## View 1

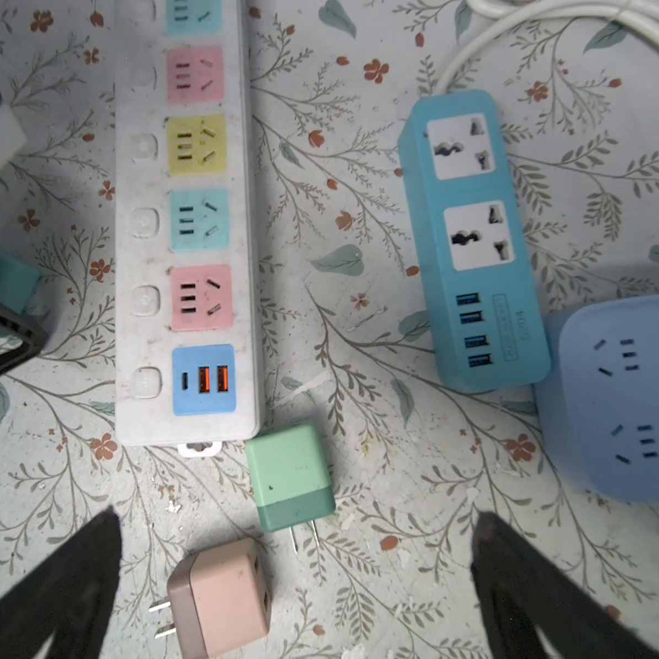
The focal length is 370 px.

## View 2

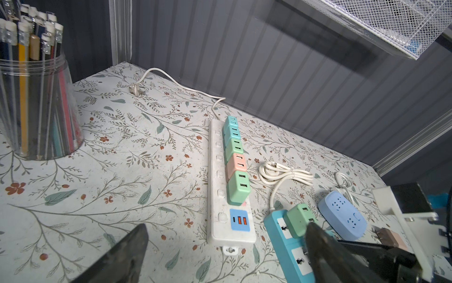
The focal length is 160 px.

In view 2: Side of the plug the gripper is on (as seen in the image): left
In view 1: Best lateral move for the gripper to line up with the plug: left.
